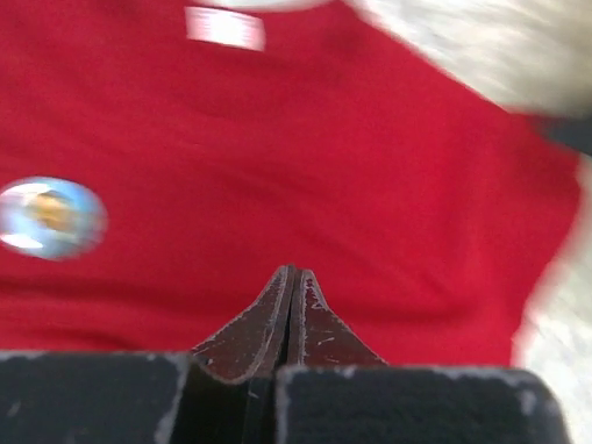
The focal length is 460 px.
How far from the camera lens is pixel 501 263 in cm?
37.9

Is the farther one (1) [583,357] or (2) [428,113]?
(1) [583,357]

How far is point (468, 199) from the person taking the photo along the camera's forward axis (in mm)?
363

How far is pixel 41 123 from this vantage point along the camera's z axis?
0.251 m

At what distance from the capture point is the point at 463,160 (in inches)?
14.22

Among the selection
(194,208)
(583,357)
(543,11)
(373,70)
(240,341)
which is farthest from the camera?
(583,357)

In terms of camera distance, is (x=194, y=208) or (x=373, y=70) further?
(x=373, y=70)

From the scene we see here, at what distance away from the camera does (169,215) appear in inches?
10.95

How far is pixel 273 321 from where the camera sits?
97 mm

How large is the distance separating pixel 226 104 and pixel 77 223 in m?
0.112

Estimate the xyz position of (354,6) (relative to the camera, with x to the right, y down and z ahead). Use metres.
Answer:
(0.042, -0.154, 0.322)

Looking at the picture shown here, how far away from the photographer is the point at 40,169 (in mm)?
252

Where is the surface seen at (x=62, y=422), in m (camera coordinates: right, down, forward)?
(-0.016, 0.014, 0.031)

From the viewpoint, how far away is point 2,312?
0.809 ft

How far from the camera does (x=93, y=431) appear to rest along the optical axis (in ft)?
0.102

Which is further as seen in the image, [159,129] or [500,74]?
[500,74]

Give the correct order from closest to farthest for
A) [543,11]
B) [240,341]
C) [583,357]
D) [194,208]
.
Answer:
[240,341] → [194,208] → [543,11] → [583,357]

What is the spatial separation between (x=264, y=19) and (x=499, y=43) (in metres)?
0.210

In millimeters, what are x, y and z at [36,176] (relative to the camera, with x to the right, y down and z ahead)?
(-141, -25, 252)

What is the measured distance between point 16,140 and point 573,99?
45.1cm

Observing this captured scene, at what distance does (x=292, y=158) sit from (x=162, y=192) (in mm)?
87

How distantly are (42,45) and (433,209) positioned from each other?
27.7cm

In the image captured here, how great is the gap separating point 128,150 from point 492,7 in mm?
314
